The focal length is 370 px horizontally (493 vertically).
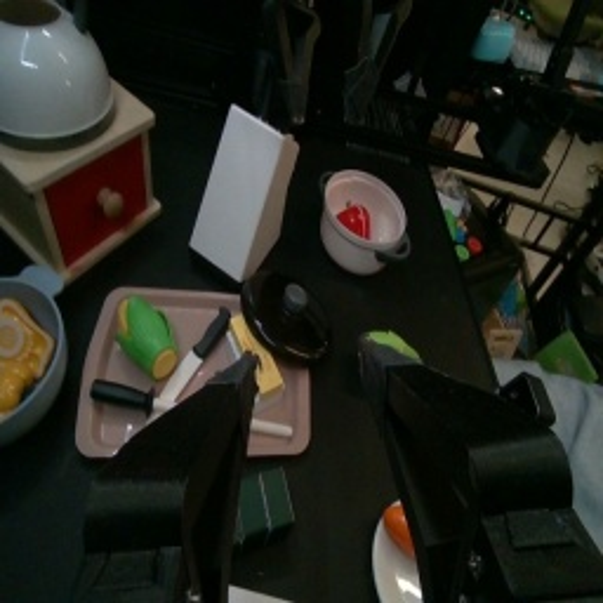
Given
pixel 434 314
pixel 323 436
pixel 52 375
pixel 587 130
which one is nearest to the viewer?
pixel 52 375

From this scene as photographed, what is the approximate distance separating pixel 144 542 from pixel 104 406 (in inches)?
11.72

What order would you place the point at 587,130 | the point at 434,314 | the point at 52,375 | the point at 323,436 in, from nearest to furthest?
the point at 52,375
the point at 323,436
the point at 434,314
the point at 587,130

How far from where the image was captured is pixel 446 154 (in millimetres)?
614

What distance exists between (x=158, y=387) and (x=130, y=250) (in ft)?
0.47

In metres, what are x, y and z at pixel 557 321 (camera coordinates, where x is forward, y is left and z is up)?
(1.075, -0.748, -0.038)

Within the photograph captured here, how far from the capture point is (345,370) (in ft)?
1.33

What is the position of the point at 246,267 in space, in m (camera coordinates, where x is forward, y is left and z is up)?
(0.412, 0.063, 0.031)

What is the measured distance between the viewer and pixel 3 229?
38.2cm

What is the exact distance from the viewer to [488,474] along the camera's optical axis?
0.234 feet

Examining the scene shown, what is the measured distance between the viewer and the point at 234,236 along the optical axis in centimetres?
40.4

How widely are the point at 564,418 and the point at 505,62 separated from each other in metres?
0.47

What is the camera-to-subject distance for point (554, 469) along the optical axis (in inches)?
2.83

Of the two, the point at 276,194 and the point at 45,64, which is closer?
the point at 45,64

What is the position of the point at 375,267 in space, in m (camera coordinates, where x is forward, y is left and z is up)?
(0.473, -0.093, 0.035)

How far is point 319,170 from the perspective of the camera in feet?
1.90

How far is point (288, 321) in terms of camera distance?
378mm

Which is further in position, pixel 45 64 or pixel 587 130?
pixel 587 130

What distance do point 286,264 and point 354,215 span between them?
0.11 meters

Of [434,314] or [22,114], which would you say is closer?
[22,114]

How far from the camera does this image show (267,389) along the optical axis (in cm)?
34.6

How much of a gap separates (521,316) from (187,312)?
1.05m

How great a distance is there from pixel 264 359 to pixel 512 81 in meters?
0.52
